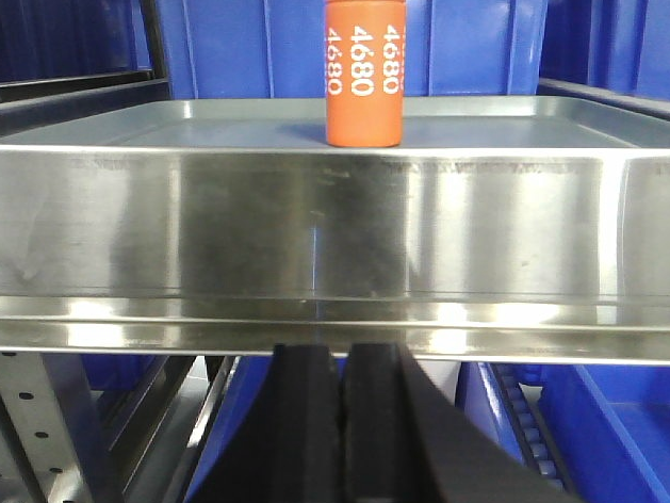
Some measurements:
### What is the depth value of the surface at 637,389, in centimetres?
89.6 centimetres or so.

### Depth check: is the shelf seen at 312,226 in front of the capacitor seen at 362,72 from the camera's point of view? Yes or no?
Yes.

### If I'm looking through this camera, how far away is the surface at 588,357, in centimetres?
Looks like 24.6 centimetres.

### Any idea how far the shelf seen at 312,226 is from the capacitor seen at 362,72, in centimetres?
Looks like 10.9 centimetres.

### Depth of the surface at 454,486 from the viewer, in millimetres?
Around 67 millimetres.

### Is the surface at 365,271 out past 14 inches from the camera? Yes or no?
No.

